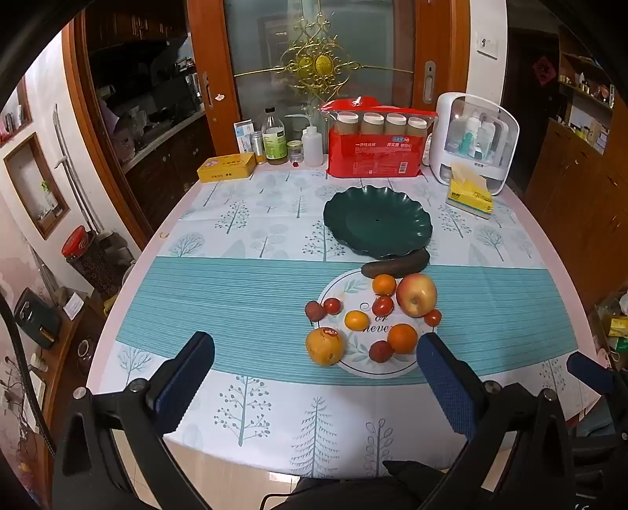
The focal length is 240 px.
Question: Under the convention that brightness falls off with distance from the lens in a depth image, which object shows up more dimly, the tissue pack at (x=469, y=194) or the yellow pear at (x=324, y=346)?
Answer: the tissue pack

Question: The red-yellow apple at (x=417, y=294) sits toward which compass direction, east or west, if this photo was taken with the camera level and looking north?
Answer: east

